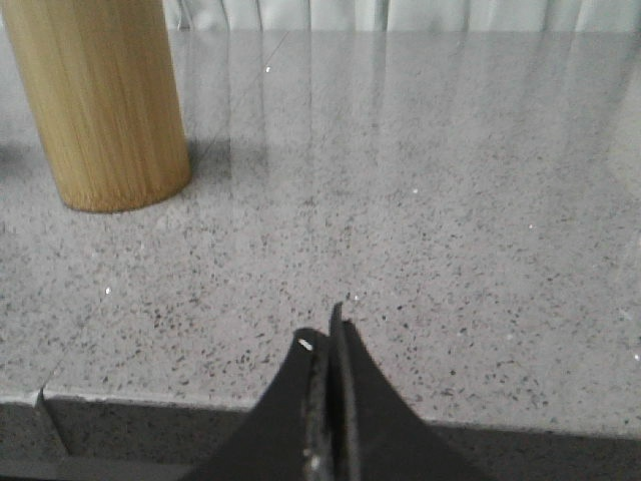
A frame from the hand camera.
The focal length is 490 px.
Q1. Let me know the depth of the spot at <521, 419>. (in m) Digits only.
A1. 0.17

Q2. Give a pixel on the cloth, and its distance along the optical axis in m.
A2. not found

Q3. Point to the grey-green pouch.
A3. can't see any grey-green pouch

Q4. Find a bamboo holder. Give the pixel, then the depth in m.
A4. <99, 99>, 0.26m

